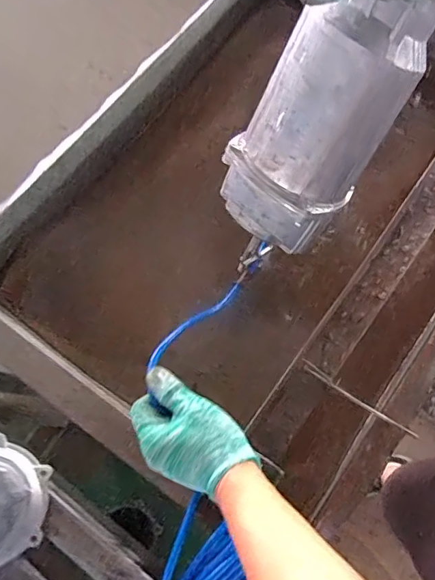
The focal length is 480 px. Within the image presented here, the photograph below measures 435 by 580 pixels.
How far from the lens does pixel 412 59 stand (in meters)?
0.385

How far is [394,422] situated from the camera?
531 mm

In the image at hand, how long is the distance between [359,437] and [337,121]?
360 mm

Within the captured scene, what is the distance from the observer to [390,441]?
53.7 centimetres

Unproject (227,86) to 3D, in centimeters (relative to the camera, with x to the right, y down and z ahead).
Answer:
(2.5, -32.9, 78.8)

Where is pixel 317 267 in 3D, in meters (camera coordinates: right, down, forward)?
(0.153, -0.032, 0.689)

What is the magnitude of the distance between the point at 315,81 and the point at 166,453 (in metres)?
0.361

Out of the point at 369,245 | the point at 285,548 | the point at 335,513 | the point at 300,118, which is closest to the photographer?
the point at 285,548

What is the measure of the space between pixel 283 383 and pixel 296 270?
0.192m

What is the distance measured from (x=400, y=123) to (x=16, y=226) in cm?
59.6

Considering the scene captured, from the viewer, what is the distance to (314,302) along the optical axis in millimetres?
689

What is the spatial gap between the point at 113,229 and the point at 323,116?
1.416 ft

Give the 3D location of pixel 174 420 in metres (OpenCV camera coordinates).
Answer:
(-0.036, 0.124, 0.464)

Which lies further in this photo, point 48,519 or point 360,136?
point 48,519

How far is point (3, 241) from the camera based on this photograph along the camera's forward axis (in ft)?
2.370

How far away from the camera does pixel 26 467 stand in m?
0.574

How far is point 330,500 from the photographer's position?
1.808ft

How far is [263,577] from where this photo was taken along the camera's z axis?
341 mm

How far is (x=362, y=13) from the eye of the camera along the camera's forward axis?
37.0 centimetres

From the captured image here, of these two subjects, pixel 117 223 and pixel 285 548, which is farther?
pixel 117 223

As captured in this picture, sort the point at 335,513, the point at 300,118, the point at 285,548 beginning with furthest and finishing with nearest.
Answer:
the point at 335,513 → the point at 300,118 → the point at 285,548

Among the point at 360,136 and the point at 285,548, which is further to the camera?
the point at 360,136

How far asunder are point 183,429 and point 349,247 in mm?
374
